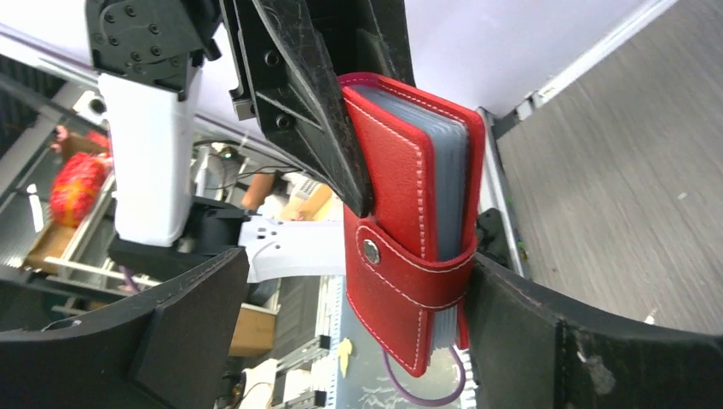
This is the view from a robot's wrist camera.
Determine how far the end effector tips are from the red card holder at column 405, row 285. 0.038m
